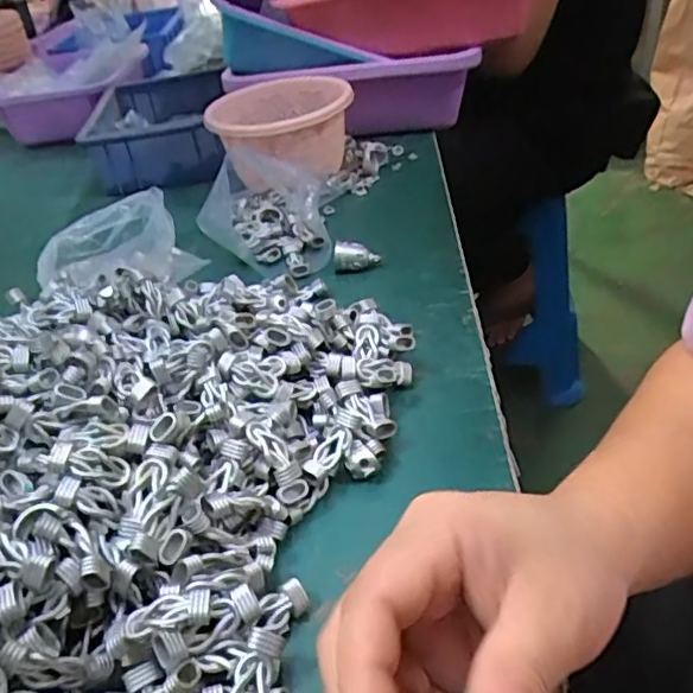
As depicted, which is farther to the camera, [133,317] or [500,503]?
[133,317]

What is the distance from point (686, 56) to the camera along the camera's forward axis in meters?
1.718

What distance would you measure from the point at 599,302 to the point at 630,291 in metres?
0.079

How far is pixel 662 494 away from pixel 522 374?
107.3cm

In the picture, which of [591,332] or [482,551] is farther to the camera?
[591,332]

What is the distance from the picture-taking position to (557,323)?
4.321 feet

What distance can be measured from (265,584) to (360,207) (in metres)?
0.419

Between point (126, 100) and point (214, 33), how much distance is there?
0.149 metres

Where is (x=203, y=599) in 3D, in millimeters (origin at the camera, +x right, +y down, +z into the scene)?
(-59, 104, 272)

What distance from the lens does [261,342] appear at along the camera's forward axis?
411 millimetres

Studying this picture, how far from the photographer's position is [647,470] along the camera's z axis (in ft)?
0.878

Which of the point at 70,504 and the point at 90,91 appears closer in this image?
the point at 70,504

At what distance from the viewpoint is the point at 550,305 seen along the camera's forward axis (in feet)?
4.242

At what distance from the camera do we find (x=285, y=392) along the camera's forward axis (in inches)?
15.27

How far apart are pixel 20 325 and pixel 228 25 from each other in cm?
45.0

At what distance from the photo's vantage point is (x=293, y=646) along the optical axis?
0.289 m

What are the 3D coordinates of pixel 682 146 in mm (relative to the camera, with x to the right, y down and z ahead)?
(925, -550, 1824)

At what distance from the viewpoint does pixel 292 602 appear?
0.296 meters

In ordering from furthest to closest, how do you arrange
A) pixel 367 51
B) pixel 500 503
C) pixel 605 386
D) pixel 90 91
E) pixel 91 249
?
pixel 605 386, pixel 90 91, pixel 367 51, pixel 91 249, pixel 500 503

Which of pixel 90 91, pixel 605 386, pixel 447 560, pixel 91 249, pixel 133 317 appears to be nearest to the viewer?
pixel 447 560

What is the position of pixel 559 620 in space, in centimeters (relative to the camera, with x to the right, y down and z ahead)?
(6.1, 7.9, 19.1)

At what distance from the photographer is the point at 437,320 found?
18.66 inches

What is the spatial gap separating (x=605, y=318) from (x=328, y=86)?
3.598 feet
